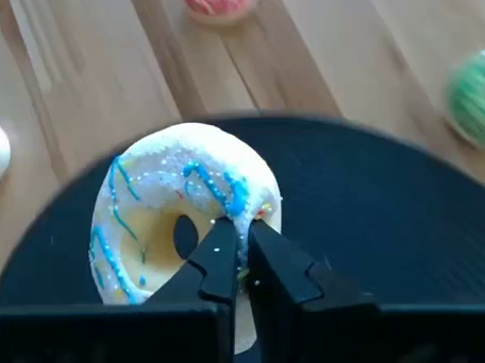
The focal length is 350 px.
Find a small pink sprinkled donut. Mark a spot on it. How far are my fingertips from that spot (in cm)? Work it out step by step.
Where the fingertips would meet: pixel (244, 232), depth: about 10.9 cm
Small pink sprinkled donut: pixel (220, 1), depth: about 20.7 cm
Ahead = object depth - fingertip depth = 20.7 - 10.9 = 9.8 cm
Right of the fingertips: about -0.5 cm
Down from the fingertips: about -12.2 cm
Straight-line distance = sqrt(ahead^2 + right^2 + down^2) = sqrt(9.8^2 + (-0.5)^2 + (-12.2)^2) = 15.7 cm
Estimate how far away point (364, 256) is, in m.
0.188
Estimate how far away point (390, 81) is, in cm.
19.5
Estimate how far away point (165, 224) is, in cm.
11.9
